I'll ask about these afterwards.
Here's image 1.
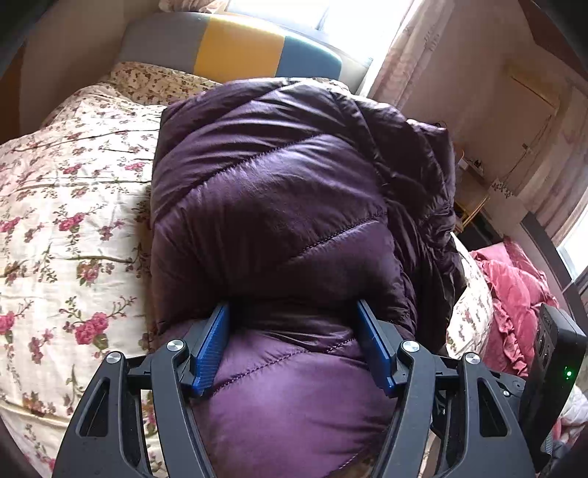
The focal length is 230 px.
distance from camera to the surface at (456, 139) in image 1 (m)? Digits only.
1.710

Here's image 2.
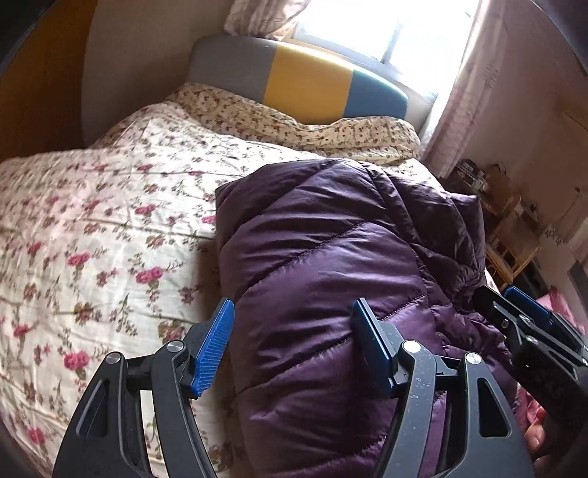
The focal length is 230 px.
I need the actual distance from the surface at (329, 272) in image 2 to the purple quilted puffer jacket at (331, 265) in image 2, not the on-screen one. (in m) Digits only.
0.006

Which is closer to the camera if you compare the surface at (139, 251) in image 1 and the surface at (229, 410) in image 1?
surface at (229, 410) in image 1

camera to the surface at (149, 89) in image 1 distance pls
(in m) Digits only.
0.596

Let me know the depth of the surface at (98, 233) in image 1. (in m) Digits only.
0.147

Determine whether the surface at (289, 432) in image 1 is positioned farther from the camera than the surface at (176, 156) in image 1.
No

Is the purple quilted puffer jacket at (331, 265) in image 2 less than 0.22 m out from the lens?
Yes

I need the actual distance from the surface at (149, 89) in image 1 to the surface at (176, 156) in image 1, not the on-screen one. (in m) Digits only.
0.879

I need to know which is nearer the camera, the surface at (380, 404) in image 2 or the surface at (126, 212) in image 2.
surface at (380, 404) in image 2

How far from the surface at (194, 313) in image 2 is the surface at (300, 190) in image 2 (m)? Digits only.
0.146

